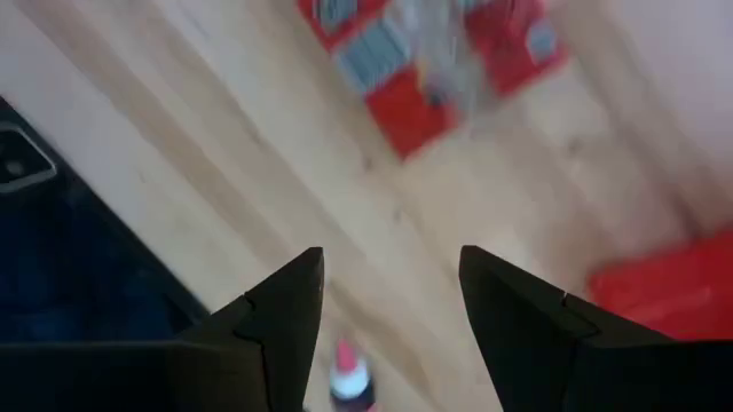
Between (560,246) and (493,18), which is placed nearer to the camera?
(493,18)

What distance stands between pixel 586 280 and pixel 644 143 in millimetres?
91

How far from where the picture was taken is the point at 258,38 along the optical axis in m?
0.22

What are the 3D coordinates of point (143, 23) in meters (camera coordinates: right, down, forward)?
(-0.137, -0.112, 0.229)

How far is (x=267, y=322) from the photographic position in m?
0.06

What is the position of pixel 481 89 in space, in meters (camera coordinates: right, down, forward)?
(0.063, -0.061, 0.200)

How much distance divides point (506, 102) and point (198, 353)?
207 mm

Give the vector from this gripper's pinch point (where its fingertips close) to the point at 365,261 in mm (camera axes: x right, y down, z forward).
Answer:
(-10, 23, 156)

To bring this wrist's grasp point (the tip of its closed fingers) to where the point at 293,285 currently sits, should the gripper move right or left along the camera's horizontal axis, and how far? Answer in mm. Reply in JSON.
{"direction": "left", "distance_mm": 26}

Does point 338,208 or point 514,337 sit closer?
point 514,337

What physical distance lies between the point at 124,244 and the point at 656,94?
1.245 ft

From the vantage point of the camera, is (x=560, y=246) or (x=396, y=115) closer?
(x=396, y=115)

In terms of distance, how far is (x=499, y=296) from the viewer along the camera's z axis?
82mm

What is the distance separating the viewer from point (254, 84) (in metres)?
0.23

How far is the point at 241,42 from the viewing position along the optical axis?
0.22 m

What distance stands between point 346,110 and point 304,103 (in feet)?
0.09

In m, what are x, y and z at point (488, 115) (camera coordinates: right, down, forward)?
(0.070, -0.050, 0.212)

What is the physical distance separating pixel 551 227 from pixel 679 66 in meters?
0.10

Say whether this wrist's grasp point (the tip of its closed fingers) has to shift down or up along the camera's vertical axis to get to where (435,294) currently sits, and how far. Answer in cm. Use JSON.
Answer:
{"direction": "down", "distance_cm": 4.6}

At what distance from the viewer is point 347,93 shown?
223mm

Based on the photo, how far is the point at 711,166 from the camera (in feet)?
0.67

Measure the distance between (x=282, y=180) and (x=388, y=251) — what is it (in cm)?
8.7

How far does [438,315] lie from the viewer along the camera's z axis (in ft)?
0.89

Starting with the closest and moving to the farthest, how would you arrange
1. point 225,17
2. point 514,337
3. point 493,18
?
1. point 514,337
2. point 493,18
3. point 225,17

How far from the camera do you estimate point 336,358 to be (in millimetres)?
286

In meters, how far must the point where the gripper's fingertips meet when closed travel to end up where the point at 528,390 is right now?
0.05

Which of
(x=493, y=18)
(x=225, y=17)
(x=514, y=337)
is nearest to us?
(x=514, y=337)
